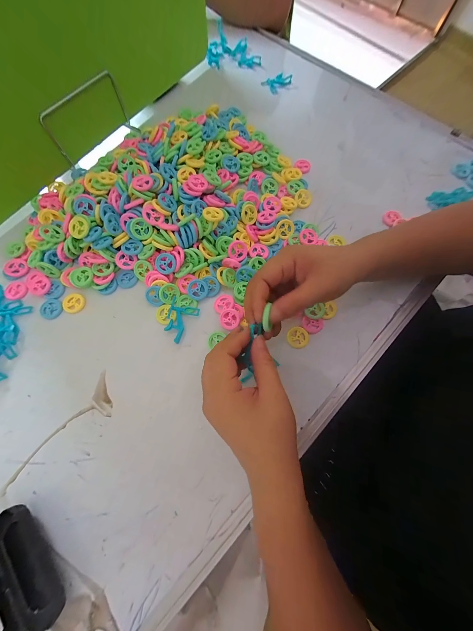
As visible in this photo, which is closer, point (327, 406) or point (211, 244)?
point (327, 406)

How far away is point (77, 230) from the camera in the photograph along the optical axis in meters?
0.321

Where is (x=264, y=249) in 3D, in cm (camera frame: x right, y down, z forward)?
(4.3, -10.2, 34.7)

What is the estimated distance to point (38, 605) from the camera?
0.221m

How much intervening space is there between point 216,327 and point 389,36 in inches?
96.83

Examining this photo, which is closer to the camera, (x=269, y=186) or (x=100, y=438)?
(x=100, y=438)

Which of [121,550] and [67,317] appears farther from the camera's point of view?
[67,317]

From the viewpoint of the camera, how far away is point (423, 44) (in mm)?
1542

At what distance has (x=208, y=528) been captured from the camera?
24.6 centimetres

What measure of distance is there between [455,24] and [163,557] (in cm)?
255.8

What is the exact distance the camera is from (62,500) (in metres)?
0.254

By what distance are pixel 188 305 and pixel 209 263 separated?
0.231 ft

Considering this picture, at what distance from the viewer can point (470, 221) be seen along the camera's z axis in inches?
10.99

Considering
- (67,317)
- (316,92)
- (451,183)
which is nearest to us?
(67,317)

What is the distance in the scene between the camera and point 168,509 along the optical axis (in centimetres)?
25.3

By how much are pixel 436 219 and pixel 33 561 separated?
593 mm

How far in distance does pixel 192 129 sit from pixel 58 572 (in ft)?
2.003

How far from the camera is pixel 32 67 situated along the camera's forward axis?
19.74 inches

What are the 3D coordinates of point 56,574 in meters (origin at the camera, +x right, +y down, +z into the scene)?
(-0.187, 0.269, 0.232)

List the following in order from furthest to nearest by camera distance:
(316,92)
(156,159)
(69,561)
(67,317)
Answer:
(316,92)
(156,159)
(67,317)
(69,561)

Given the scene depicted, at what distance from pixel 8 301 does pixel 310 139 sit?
730 mm

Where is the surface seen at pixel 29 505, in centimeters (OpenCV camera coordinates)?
(-23.2, 21.3, 25.1)

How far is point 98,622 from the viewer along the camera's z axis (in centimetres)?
22.3
